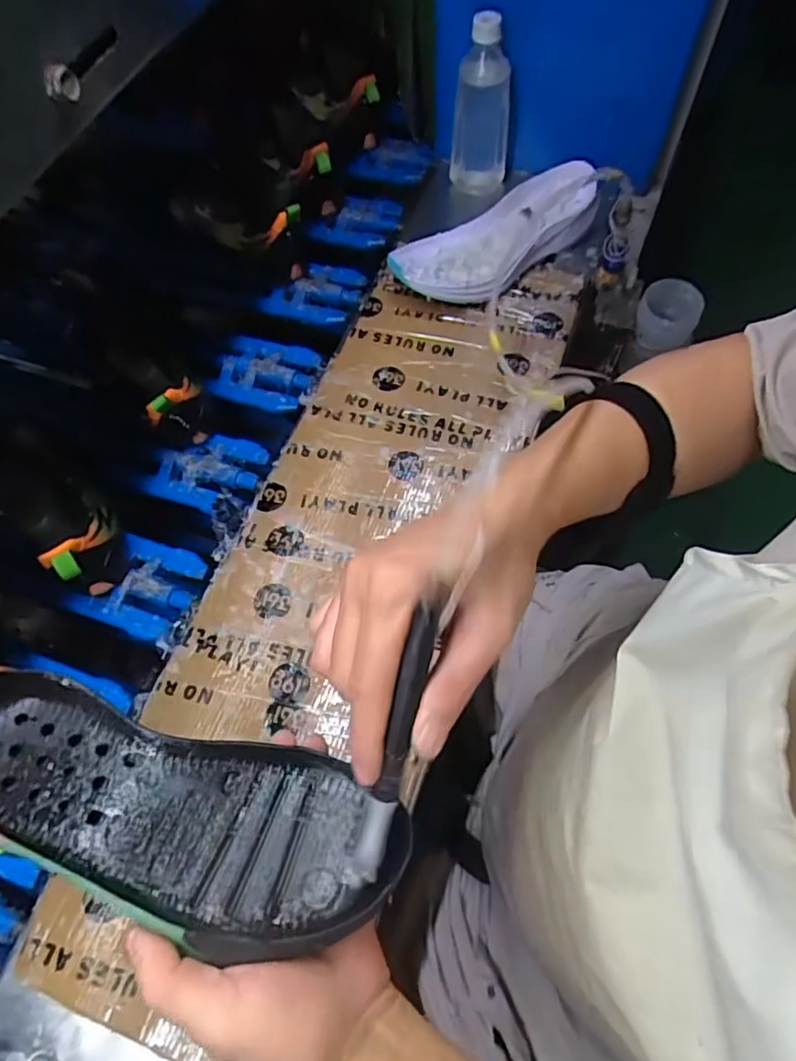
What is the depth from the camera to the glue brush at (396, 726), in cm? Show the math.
Edge pixels: (431, 598), (363, 882)
Physical span across the line of sight ≈ 12.7 cm
Span in pixels = √((431 − 363)² + (882 − 598)²) = 292 px
Focal length ≈ 600 px
Depth = focal length × physical span ÷ span in pixels = 600 × 12.7 ÷ 292 = 26.1 cm
